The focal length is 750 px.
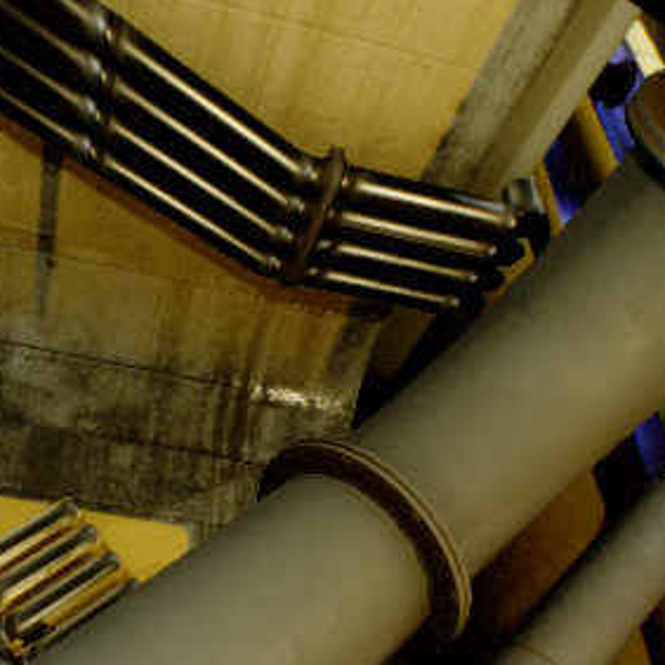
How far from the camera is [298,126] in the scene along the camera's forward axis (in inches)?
86.5

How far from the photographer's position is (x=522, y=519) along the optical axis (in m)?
2.02

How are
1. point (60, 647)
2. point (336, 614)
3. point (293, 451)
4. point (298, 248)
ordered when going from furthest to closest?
point (298, 248) > point (293, 451) > point (336, 614) > point (60, 647)

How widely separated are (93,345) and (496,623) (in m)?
1.62

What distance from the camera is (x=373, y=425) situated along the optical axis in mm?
2058

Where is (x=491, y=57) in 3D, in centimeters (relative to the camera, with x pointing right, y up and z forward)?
(37, 66, 212)

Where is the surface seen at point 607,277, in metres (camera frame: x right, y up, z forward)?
(0.63, 0.11, 1.99)

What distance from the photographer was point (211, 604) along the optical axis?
1478 mm

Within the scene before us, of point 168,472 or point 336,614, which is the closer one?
point 336,614

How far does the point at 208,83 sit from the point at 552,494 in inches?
54.3

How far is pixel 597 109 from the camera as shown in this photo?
6566 mm

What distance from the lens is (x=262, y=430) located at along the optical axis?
8.94ft

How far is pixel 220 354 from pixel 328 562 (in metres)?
1.22

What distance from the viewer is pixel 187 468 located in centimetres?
254

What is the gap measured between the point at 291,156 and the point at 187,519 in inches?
45.9

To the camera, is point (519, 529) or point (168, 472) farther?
point (168, 472)

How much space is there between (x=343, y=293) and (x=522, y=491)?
0.87m

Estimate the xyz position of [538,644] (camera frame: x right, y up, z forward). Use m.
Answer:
(0.56, -0.87, 2.12)

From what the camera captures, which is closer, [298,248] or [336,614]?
[336,614]

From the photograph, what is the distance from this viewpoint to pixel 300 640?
1504mm

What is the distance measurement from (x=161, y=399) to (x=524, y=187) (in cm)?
134

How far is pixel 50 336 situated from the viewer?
8.32 ft

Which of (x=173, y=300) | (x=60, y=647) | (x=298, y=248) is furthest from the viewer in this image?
(x=173, y=300)
